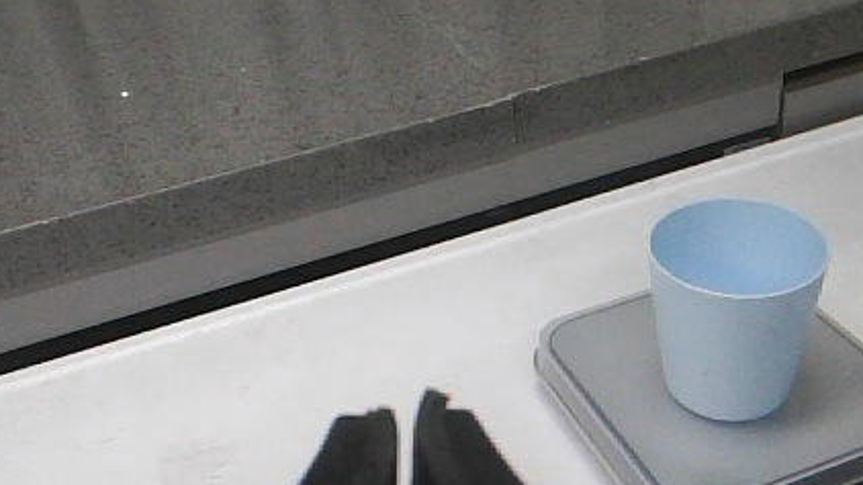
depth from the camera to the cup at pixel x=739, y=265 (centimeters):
47.2
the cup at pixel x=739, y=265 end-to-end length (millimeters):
101
